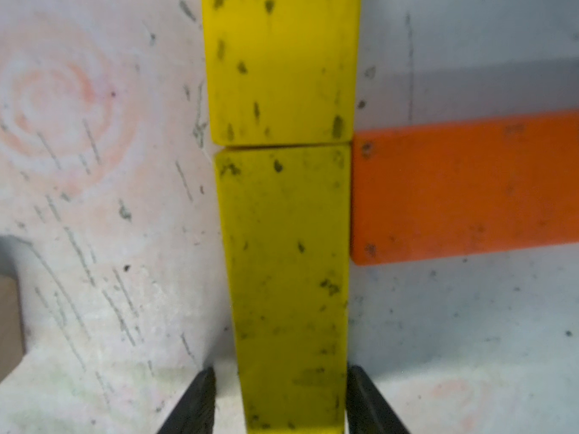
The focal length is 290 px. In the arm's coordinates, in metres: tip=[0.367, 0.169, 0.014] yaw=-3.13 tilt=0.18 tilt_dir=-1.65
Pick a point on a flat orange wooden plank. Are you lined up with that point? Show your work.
Flat orange wooden plank: at (503, 185)
Spot straight below the gripper: (274, 379)
Offset right in the image ≈ 0.049 m
Offset up in the image ≈ 0.063 m
Image right, in the arm's axes = (cos(yaw), sin(yaw)) = (cos(-3.13), sin(-3.13)) = (-1.000, -0.012)
Image up, in the arm's axes = (-sin(yaw), cos(yaw)) = (0.012, -1.000)
Move = offset right * image right + offset up * image up = 0.049 * (-1.000, -0.012) + 0.063 * (0.012, -1.000) = (-0.048, -0.064) m
Goal = tip + move = (0.367, 0.169) + (-0.048, -0.064) = (0.319, 0.105) m
Distance to move = sqrt((-0.048)^2 + (-0.064)^2) = 0.080 m
Lined up (within 0.02 m)? 0.080 >= 0.02, so no
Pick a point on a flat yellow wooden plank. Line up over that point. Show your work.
Flat yellow wooden plank: at (285, 261)
Spot straight below the gripper: (274, 379)
Offset right in the image ≈ 0.002 m
Offset up in the image ≈ 0.047 m
Image right, in the arm's axes = (cos(yaw), sin(yaw)) = (cos(-3.13), sin(-3.13)) = (-1.000, -0.012)
Image up, in the arm's axes = (-sin(yaw), cos(yaw)) = (0.012, -1.000)
Move = offset right * image right + offset up * image up = 0.002 * (-1.000, -0.012) + 0.047 * (0.012, -1.000) = (-0.001, -0.047) m
Goal = tip + move = (0.367, 0.169) + (-0.001, -0.047) = (0.366, 0.122) m
Distance to move = sqrt((-0.001)^2 + (-0.047)^2) = 0.047 m
Lined up to begin with (within 0.02 m)? 0.047 >= 0.02, so no
